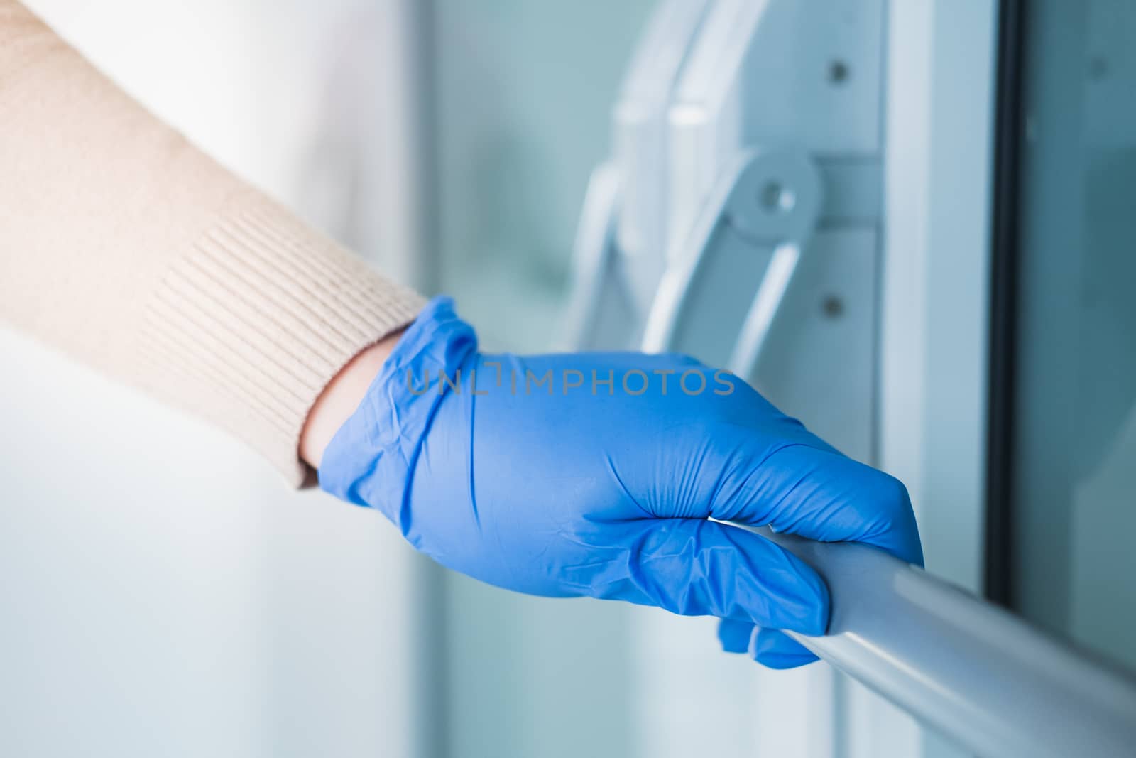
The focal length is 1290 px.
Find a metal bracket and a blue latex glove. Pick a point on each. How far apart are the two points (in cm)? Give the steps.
Metal bracket: at (738, 259), depth ≈ 41.1 cm
Blue latex glove: at (610, 481), depth ≈ 30.3 cm
Offset in the image plane ≈ 7.6 cm
Depth offset = 41.1 - 30.3 = 10.8 cm
Distance = √(offset in the image plane² + depth offset²) = √(7.6² + 10.8²) = 13.2 cm
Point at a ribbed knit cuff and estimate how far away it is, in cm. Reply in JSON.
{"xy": [264, 325], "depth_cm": 34.9}
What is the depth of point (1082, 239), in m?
0.380
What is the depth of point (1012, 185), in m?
0.389
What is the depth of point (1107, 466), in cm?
38.0
